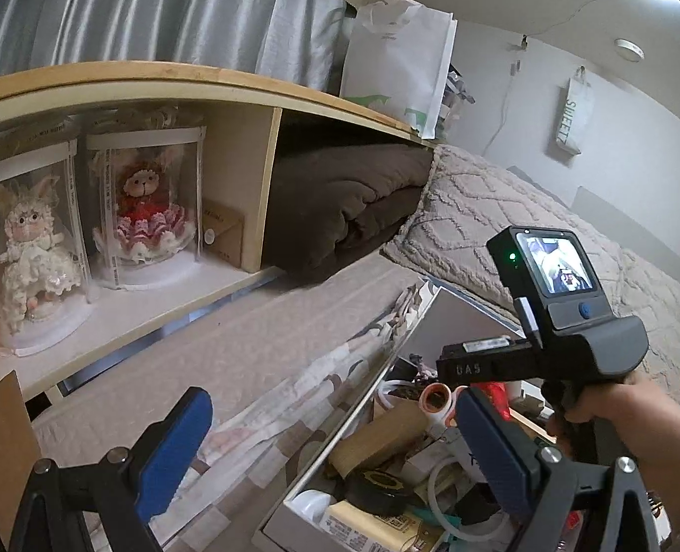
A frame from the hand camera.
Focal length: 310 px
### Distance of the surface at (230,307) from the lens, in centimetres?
Its depth is about 41.2 cm.

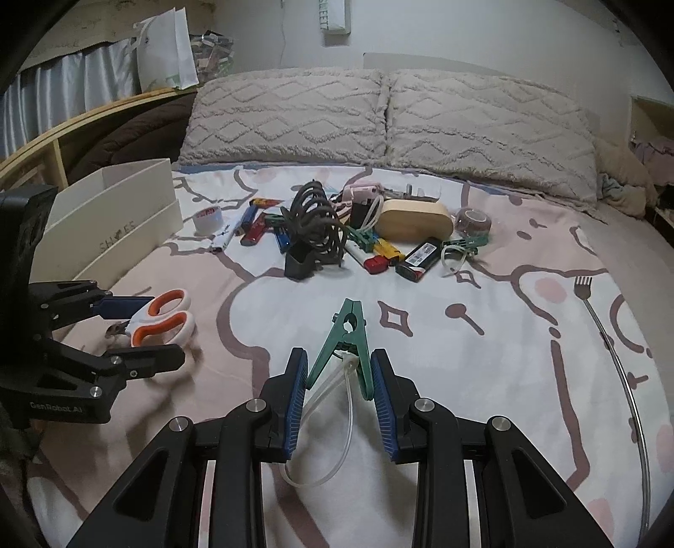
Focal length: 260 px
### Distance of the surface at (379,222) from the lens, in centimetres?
Its depth is about 27.4 cm.

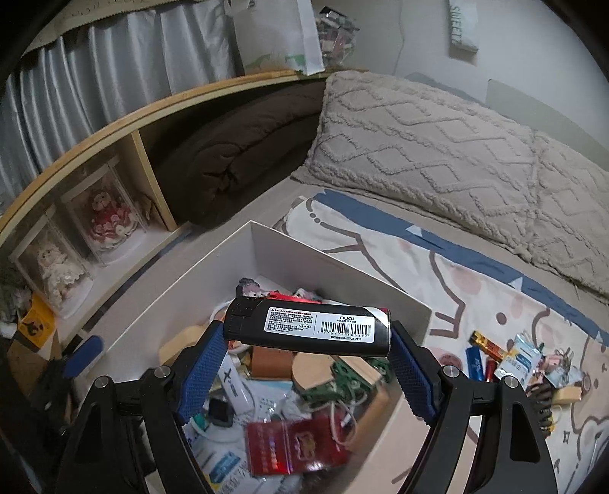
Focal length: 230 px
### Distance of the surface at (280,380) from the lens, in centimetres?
Its depth is about 23.4 cm.

